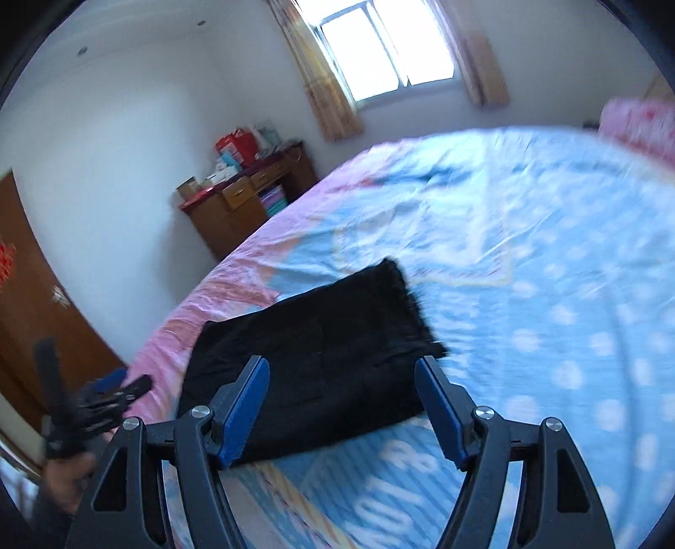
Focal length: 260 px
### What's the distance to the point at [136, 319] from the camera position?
Around 153.6 centimeters

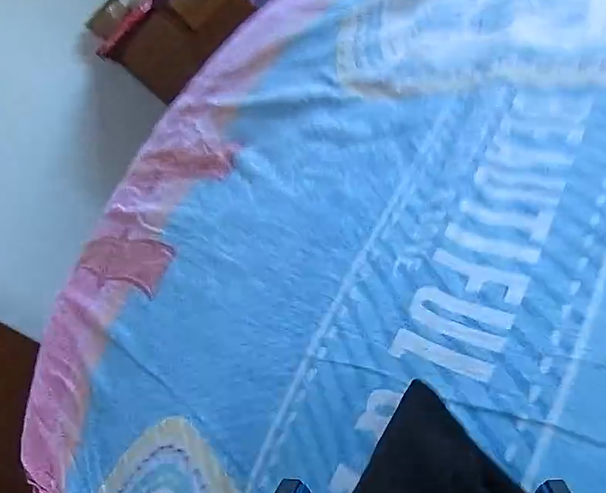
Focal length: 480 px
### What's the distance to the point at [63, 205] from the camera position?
Around 193.0 centimeters

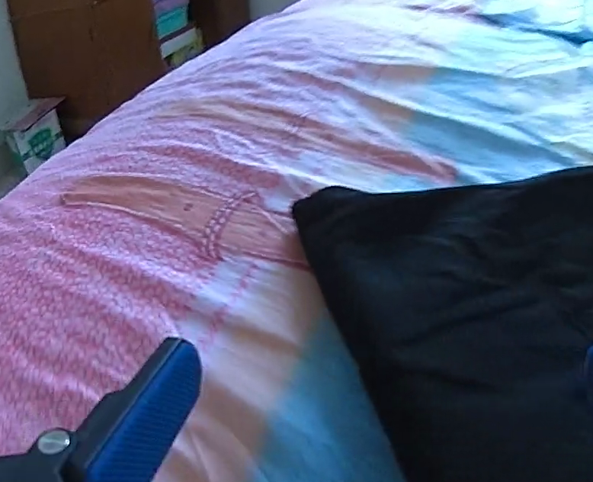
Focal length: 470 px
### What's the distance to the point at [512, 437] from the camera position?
Around 15.8 centimeters

